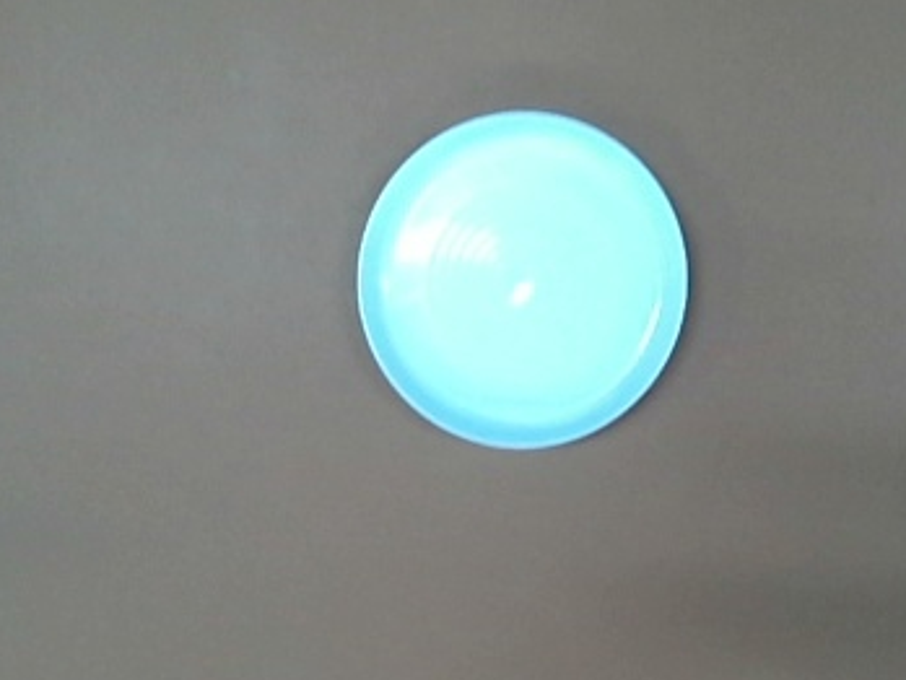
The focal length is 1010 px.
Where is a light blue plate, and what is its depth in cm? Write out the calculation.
Location: (523, 260)
Edge pixels: (523, 112), (523, 447)
Apparent size = 447 - 112 = 335 px
Real size: about 18.7 cm
Depth = focal length * real size / apparent size = 1010 * 18.7 / 335 = 56.4 cm
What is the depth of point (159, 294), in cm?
59.8
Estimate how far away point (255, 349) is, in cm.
59.8
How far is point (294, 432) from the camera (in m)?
0.603
